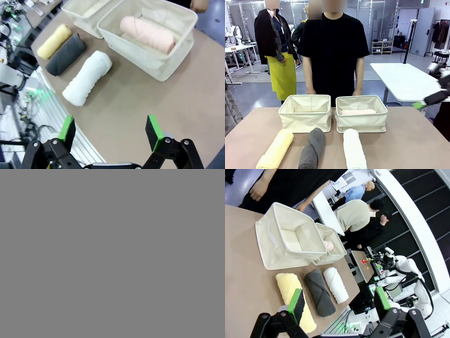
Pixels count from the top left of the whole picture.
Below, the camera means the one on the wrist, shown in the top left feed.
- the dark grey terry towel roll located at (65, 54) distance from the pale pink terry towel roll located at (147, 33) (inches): 13
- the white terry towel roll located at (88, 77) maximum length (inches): 8
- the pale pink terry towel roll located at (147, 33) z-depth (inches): 16
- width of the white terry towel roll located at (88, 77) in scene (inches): 3
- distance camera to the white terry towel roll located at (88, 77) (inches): 17
